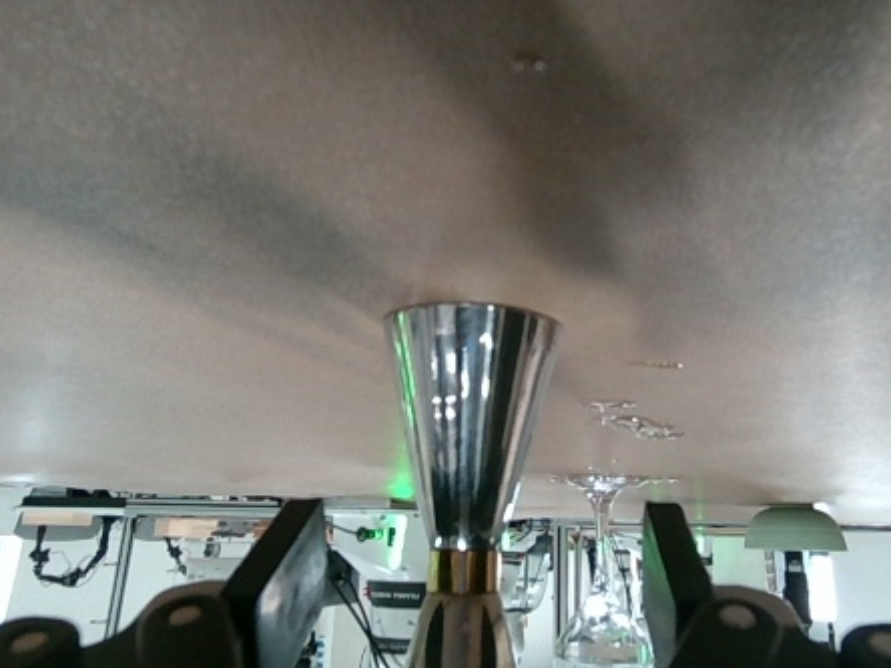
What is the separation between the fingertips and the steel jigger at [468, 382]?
Around 3.9 cm

